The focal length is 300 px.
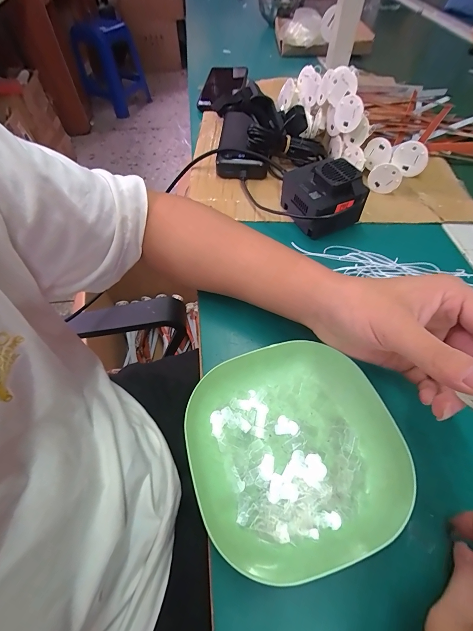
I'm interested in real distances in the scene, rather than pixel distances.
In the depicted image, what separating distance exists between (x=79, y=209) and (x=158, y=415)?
0.960 feet

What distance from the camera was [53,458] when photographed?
0.929 feet

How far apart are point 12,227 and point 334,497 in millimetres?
297

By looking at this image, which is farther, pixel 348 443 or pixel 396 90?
pixel 396 90

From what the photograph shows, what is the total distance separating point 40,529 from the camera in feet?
0.821

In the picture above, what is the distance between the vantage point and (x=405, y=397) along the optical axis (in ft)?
0.801

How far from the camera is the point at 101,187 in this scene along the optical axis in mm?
268

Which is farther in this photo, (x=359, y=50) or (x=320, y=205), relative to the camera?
(x=359, y=50)

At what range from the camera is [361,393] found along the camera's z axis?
0.227 metres

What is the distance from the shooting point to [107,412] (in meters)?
0.381

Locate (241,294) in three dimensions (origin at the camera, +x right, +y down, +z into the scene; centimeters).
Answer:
(0.5, -1.9, 27.0)

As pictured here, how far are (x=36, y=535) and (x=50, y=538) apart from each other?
13mm

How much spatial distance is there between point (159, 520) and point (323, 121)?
575 millimetres

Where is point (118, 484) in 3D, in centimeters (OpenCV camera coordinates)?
(-13.1, 18.9, 33.0)

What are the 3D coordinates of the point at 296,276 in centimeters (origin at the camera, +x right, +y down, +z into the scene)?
(4.5, -2.9, 22.2)

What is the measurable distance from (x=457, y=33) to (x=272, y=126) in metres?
0.992

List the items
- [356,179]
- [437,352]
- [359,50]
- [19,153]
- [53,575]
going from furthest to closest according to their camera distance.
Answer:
[359,50], [356,179], [53,575], [19,153], [437,352]

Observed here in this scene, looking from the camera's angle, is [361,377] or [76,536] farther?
[76,536]

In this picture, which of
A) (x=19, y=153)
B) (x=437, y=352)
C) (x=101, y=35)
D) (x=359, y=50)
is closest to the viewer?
(x=437, y=352)

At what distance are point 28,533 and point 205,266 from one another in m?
0.266

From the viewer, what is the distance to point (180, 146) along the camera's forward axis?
201.6 centimetres

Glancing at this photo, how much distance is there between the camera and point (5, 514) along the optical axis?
0.225 m

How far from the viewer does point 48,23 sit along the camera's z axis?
168.7 centimetres
